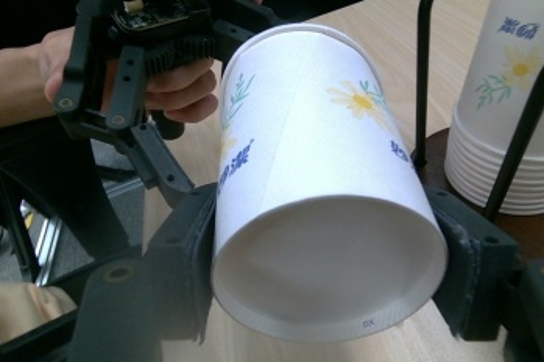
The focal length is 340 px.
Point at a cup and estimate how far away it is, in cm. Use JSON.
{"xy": [329, 261], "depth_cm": 7.3}
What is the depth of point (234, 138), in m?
0.082
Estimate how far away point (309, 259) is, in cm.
7.2
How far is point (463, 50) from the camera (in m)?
0.332
